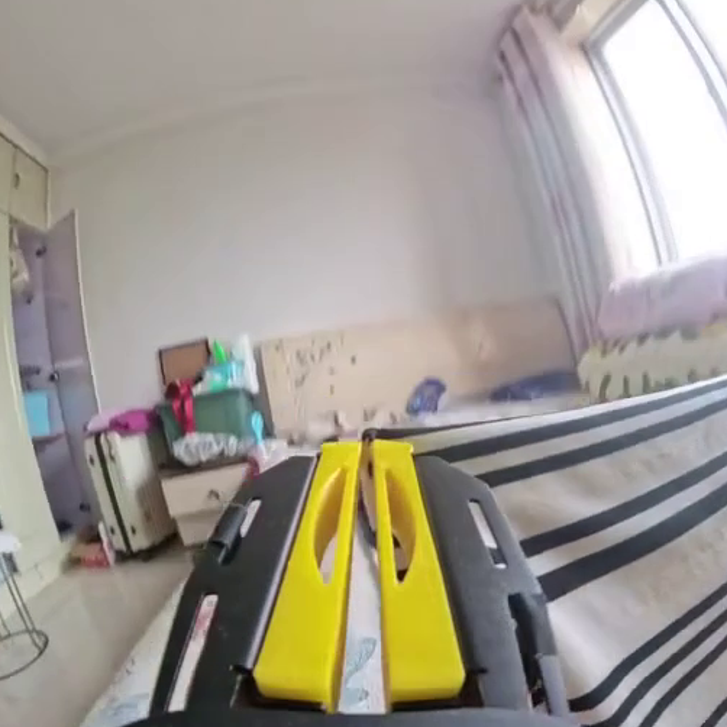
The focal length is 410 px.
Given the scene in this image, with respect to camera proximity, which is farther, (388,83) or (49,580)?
(388,83)

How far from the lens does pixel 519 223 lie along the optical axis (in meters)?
2.83

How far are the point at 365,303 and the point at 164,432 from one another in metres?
1.49

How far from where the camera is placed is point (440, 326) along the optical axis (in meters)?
2.71

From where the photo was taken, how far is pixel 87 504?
228.1 cm

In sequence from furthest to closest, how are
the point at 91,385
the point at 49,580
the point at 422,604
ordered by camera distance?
1. the point at 91,385
2. the point at 49,580
3. the point at 422,604

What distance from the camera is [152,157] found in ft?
8.45

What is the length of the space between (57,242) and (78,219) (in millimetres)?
225

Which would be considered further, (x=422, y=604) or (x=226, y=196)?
(x=226, y=196)

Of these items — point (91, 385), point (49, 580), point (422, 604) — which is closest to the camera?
point (422, 604)

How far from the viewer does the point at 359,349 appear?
2.61 metres

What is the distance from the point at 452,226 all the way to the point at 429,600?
9.694ft

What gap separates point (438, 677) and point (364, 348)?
2566 mm

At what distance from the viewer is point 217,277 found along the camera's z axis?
256.6cm

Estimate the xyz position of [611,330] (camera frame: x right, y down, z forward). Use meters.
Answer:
(1.126, -0.185, 1.674)

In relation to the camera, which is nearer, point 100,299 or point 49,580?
point 49,580

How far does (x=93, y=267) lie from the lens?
2451 millimetres

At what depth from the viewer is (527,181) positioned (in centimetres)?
276.7

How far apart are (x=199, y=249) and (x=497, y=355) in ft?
6.96

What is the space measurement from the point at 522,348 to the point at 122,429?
260.0cm

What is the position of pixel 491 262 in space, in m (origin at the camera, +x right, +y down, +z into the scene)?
(0.895, -0.730, 2.799)

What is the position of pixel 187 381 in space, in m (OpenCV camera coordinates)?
(-0.995, 0.079, 2.194)

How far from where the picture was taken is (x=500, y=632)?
0.195ft
